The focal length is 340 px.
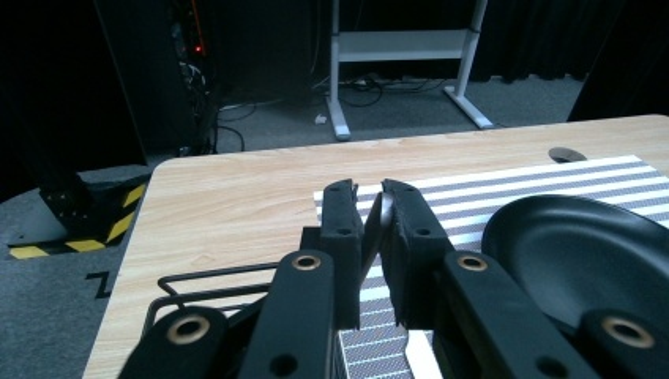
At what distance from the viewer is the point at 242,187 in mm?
409

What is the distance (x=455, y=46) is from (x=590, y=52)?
1040mm

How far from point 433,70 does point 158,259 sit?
2.10 m

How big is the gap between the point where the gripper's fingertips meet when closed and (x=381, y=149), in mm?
368

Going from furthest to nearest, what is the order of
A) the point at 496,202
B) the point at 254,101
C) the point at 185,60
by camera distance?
the point at 254,101 > the point at 185,60 > the point at 496,202

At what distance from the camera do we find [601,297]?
29.4 cm

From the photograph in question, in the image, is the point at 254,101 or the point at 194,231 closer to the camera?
the point at 194,231

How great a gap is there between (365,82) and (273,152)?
1717mm

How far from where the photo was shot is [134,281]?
1.015ft

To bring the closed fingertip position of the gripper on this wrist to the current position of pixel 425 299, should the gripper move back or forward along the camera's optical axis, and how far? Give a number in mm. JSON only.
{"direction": "back", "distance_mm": 35}

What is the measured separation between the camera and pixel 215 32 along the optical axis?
1635 millimetres

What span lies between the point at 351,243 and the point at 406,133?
5.410 ft

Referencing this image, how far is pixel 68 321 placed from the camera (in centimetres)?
93.4

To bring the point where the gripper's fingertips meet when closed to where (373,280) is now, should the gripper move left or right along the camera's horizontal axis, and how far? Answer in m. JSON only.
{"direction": "right", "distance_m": 0.025}

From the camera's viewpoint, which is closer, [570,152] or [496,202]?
[496,202]

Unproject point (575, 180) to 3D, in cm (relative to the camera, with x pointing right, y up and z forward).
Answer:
(30.1, 1.3, 42.7)

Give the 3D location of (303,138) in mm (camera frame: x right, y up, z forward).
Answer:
(-149, 247, 1604)

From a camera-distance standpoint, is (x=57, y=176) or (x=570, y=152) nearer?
(x=570, y=152)

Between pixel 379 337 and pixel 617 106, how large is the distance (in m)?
1.48

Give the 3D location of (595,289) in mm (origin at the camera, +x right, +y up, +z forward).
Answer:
(230, -87, 300)

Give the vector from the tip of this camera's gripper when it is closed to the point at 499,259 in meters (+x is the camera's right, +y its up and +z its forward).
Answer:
(0.139, -0.055, 0.196)

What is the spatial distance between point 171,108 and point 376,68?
1245 mm

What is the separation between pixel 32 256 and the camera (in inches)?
43.25

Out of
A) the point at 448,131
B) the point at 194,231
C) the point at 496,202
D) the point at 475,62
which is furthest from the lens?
the point at 475,62

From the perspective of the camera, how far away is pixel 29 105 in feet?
3.12

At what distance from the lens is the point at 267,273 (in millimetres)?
318

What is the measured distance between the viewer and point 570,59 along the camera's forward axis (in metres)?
2.16
